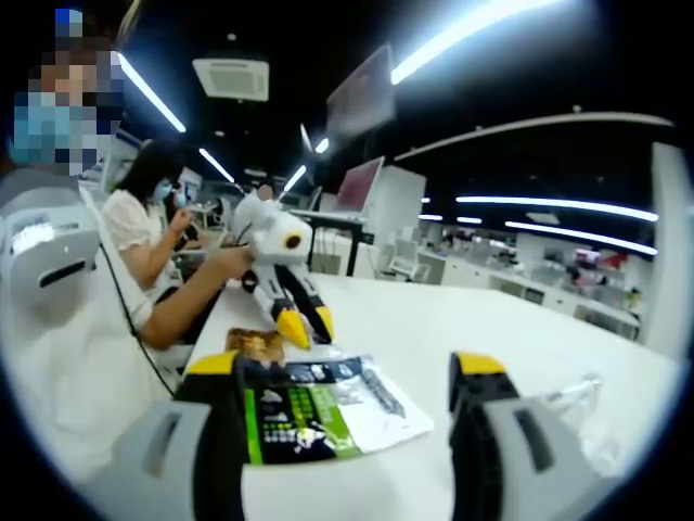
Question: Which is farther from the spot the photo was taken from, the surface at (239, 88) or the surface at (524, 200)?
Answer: The surface at (524, 200)

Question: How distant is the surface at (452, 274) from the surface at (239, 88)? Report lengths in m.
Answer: 3.62 metres

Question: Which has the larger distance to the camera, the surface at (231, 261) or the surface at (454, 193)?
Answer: The surface at (454, 193)

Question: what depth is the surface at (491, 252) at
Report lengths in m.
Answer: 4.10 metres

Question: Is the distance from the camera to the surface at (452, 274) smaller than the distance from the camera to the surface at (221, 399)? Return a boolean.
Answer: False

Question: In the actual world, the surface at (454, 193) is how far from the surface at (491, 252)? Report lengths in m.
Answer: 1.61 metres

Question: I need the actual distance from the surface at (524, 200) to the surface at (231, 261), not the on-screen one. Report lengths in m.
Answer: 5.15 metres

